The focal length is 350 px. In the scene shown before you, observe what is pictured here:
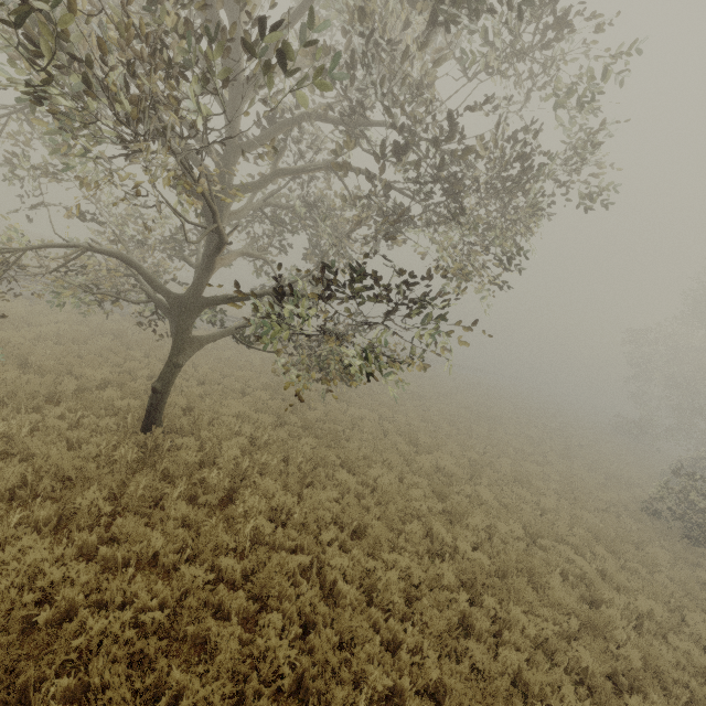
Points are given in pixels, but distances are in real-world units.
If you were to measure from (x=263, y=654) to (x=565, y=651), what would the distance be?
5827 mm

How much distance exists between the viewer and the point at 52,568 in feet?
15.4

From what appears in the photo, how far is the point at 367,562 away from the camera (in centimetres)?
715

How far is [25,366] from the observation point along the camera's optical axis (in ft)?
34.6

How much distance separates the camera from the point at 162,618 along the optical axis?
4707mm

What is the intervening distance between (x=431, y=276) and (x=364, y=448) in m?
8.24

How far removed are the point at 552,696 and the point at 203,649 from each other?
17.8ft

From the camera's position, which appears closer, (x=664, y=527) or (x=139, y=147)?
(x=139, y=147)

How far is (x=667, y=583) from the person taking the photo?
9.99 m

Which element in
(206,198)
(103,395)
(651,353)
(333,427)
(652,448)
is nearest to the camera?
(206,198)

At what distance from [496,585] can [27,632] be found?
25.1 feet

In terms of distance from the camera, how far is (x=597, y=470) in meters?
20.2

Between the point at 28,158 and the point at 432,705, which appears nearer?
the point at 432,705

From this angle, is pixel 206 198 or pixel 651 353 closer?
pixel 206 198

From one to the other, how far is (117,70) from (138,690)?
674cm

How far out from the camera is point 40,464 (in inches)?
251

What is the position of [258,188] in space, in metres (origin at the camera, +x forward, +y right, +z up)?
(8.38, -2.24, 3.92)

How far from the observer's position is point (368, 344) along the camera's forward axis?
5.64 metres

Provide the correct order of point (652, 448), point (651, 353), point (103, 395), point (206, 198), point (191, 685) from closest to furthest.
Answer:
point (191, 685) < point (206, 198) < point (103, 395) < point (651, 353) < point (652, 448)

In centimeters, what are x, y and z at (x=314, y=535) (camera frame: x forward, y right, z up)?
(768, -83, -397)

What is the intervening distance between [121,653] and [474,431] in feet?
60.0
